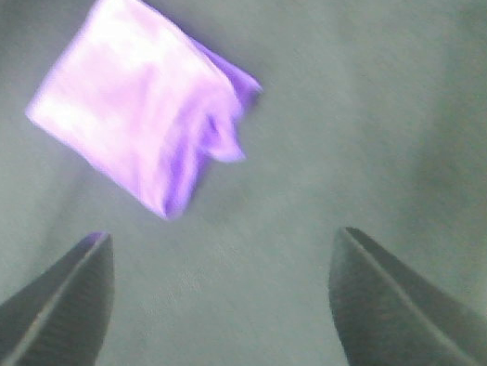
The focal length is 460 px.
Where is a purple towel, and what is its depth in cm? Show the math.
Position in the image: (140, 136)
Edge pixels: (66, 48), (227, 162)
Span in the image = √((227 − 66)² + (162 − 48)²) = 197 px
True span ≈ 18.2 cm
Depth = focal length × true span / span in the image = 460 × 18.2 / 197 = 42.5 cm
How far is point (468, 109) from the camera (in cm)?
38.6
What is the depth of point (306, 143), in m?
0.398
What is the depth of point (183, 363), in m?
0.387
